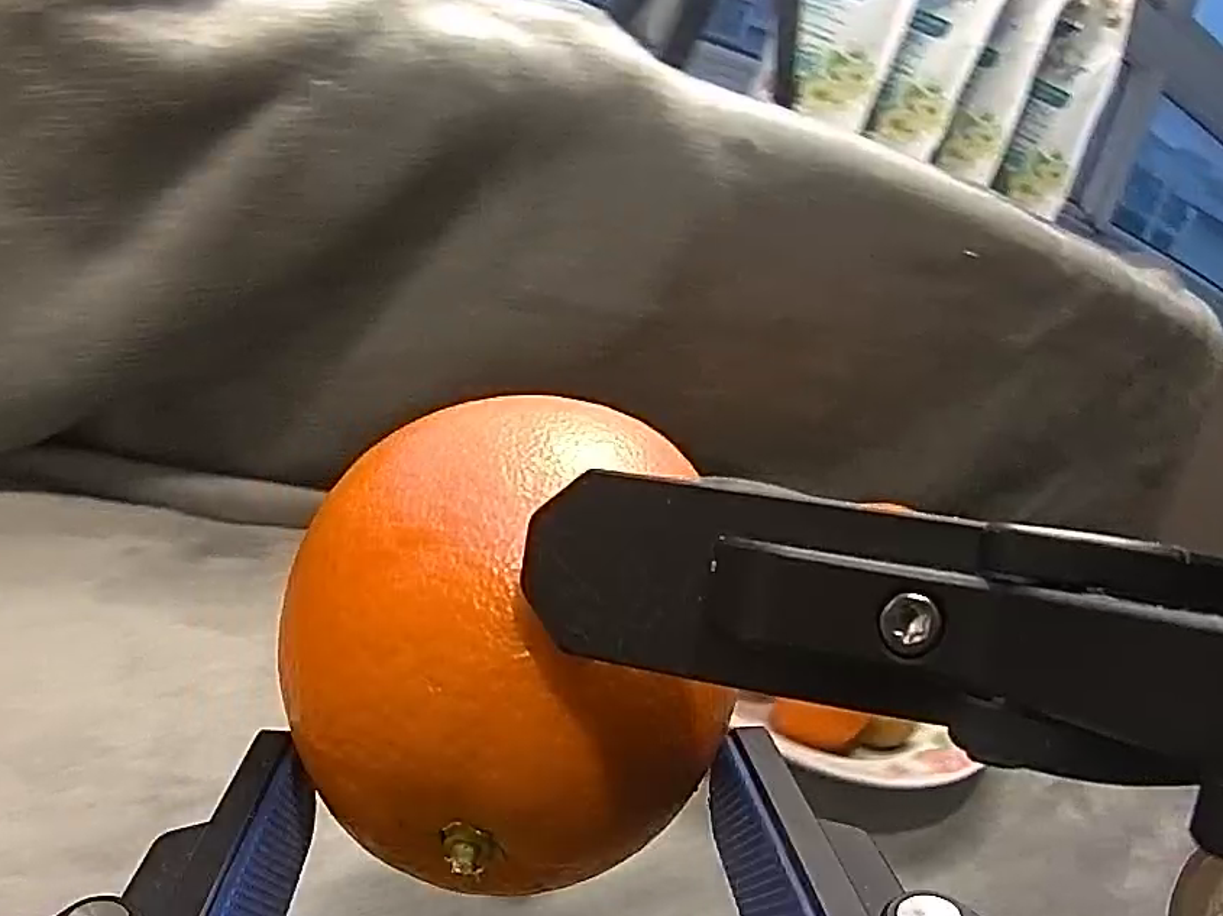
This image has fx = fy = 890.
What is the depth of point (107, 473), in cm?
32.2
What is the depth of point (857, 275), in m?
0.347
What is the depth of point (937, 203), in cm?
34.1
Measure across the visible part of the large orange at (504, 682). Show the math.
Real size ≈ 6.5 cm
Edges: (460, 405), (538, 891)
Apparent size = sqrt((538 - 460)^2 + (891 - 405)^2) = 492 px
